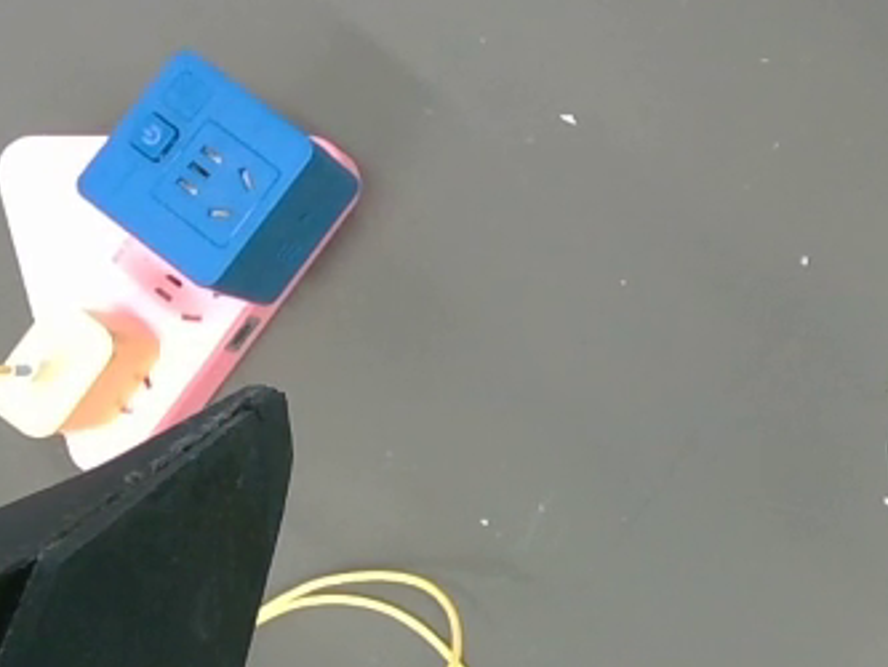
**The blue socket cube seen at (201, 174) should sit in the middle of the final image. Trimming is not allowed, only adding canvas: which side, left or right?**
Left

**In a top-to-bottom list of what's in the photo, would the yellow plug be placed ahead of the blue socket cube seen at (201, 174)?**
No

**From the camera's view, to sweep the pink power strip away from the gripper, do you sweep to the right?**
No

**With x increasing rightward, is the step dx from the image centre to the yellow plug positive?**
No

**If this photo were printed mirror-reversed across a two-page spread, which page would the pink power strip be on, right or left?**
Right

